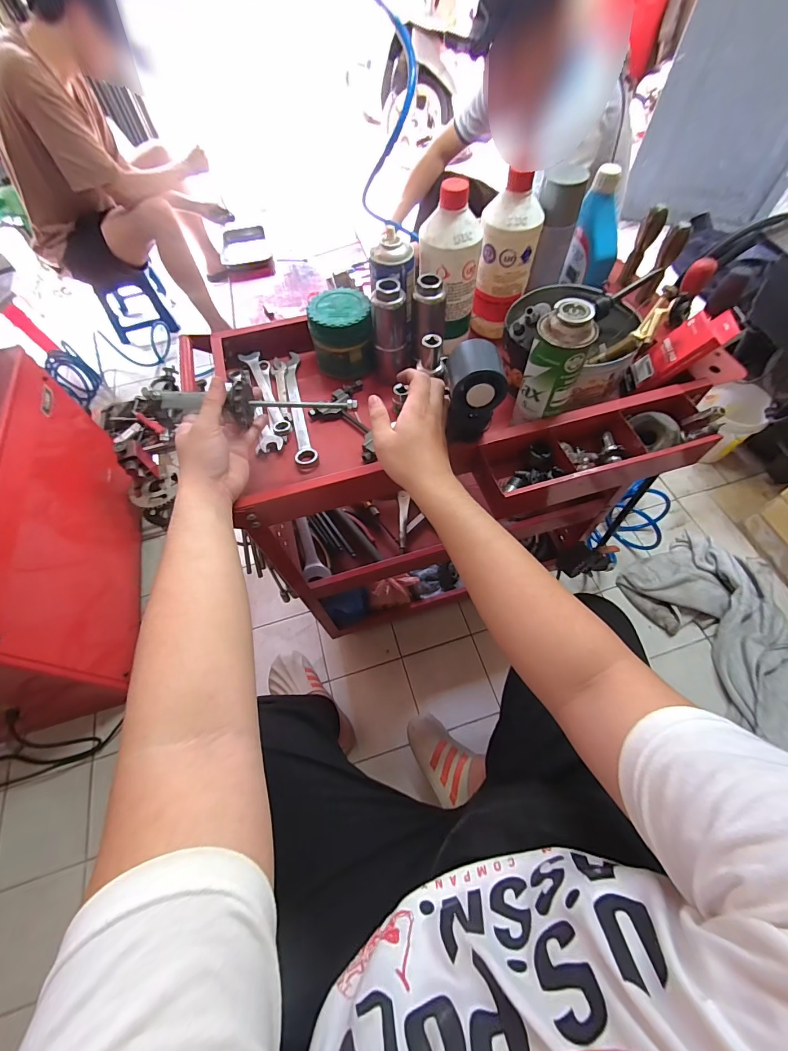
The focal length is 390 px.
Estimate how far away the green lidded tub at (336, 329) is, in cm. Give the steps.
Opposite edges: (341, 287), (342, 382)
Physical size parallel to the image plane ≈ 15.0 cm
Size in pixels = √((342 − 341)² + (382 − 287)²) = 95 px
Depth = focal length × physical size / size in pixels = 390 × 15.0 / 95 = 61.6 cm
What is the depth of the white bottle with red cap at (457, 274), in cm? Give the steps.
Opposite edges: (458, 176), (445, 352)
Physical size parallel to the image plane ≈ 26.1 cm
Size in pixels = √((458 − 445)² + (352 − 176)²) = 176 px
Depth = focal length × physical size / size in pixels = 390 × 26.1 / 176 = 57.8 cm
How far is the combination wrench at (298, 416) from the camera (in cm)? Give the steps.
Opposite edges: (290, 354), (311, 467)
Physical size parallel to the image plane ≈ 18.1 cm
Size in pixels = √((311 − 290)² + (467 − 354)²) = 115 px
Depth = focal length × physical size / size in pixels = 390 × 18.1 / 115 = 61.4 cm
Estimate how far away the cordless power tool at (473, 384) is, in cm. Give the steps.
Opposite edges: (475, 338), (476, 441)
Physical size parallel to the image plane ≈ 12.3 cm
Size in pixels = √((476 − 475)² + (441 − 338)²) = 103 px
Depth = focal length × physical size / size in pixels = 390 × 12.3 / 103 = 46.6 cm
